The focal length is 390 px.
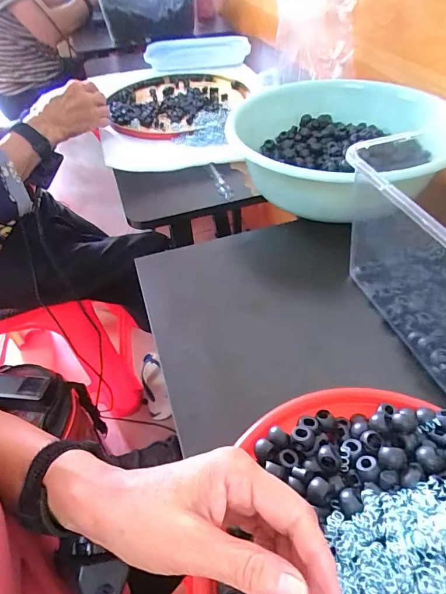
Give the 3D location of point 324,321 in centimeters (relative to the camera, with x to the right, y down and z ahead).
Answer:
(12.3, 2.9, 47.2)

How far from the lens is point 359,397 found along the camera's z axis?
12.68 inches

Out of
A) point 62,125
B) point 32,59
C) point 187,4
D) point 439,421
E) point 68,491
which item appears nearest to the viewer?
point 68,491

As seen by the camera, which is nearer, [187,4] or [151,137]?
[151,137]

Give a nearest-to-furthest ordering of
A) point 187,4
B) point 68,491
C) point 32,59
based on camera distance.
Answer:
point 68,491
point 187,4
point 32,59

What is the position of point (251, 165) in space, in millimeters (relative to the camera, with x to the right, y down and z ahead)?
(34, -158, 470)

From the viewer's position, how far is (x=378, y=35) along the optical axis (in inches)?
26.73

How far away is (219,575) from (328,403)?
0.563ft

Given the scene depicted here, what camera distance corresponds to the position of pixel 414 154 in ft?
1.786

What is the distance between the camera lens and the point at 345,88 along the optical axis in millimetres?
596

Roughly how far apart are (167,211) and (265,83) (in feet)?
1.274

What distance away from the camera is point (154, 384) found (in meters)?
1.156

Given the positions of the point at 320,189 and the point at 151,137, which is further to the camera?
the point at 151,137

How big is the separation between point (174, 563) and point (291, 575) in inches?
2.16

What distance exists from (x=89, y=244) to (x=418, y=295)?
608 mm

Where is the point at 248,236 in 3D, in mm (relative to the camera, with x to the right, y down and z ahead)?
(34, -81, 521)

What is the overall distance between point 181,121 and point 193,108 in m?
0.043

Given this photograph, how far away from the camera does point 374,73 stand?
0.690 m

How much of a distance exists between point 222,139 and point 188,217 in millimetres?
171

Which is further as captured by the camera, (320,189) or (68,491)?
(320,189)

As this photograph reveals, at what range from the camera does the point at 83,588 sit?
0.238 metres

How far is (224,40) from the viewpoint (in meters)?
0.903

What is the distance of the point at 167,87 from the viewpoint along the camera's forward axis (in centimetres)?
79.4
